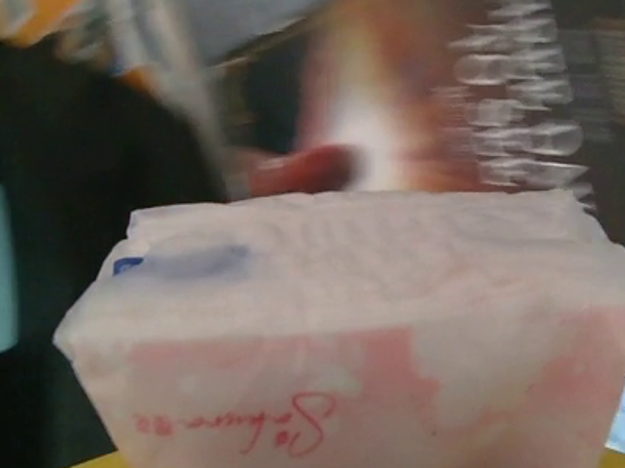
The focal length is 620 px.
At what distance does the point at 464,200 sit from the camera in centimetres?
7.3

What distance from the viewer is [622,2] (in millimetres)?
208

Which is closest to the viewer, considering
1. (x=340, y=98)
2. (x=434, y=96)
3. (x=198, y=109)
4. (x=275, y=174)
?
(x=434, y=96)

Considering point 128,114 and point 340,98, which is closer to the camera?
point 340,98

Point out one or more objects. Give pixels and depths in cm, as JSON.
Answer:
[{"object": "tissue pack", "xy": [365, 355], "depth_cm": 5.2}]

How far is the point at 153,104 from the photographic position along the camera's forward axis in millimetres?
332

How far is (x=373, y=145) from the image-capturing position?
275 millimetres

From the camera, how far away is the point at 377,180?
0.904 feet

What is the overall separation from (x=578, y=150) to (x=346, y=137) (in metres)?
0.10

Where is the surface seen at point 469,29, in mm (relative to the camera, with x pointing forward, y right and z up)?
(242, 63, 83)

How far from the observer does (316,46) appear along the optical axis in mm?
287

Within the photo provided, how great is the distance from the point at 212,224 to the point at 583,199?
189mm

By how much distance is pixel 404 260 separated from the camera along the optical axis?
0.06 metres

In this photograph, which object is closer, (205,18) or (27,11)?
(205,18)

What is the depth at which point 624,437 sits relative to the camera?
0.780ft

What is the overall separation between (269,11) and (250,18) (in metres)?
0.01

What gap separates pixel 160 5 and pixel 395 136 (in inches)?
6.77

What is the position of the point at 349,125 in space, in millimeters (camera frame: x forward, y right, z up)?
(281, 17, 50)
